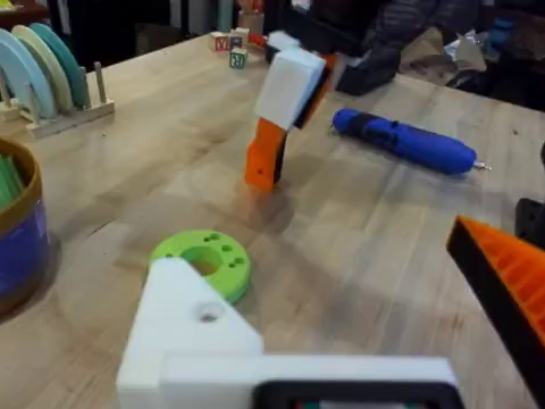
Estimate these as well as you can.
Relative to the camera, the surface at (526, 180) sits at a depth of 0.600 meters.
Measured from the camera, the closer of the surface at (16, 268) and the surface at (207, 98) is the surface at (16, 268).
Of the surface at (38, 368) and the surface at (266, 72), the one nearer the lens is the surface at (38, 368).
